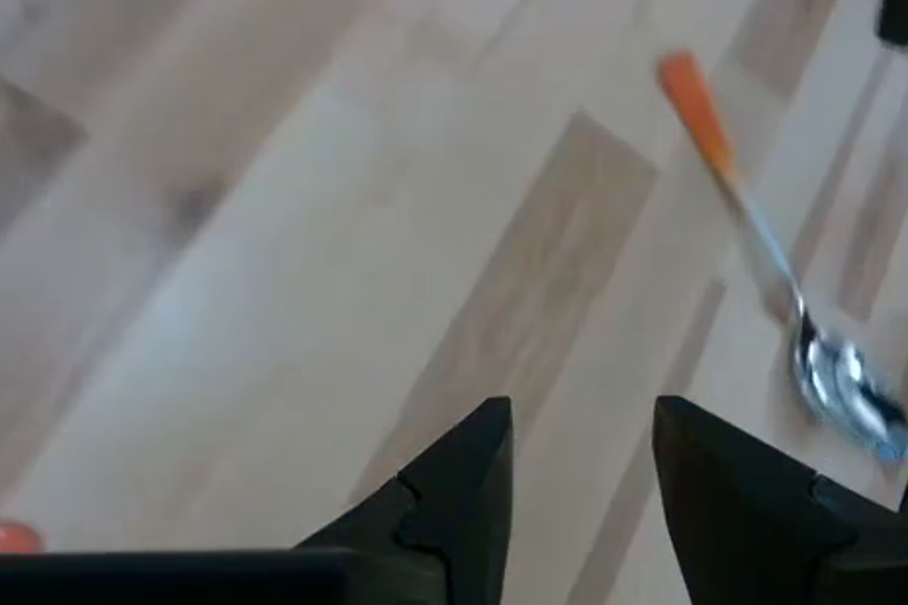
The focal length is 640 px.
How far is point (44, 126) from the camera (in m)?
0.20
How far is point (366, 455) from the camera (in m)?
0.22
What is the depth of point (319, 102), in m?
0.23
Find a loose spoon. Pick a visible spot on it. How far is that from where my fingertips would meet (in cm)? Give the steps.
Where the fingertips would meet: pixel (585, 426), depth ≈ 11.0 cm
Loose spoon: pixel (834, 378), depth ≈ 28.4 cm
Ahead = object depth - fingertip depth = 28.4 - 11.0 = 17.4 cm
Right of the fingertips ≈ 12.8 cm
Down from the fingertips ≈ 0.9 cm
Total distance = √(ahead² + right² + down²) = √(17.4² + 12.8² + 0.9²) = 21.6 cm
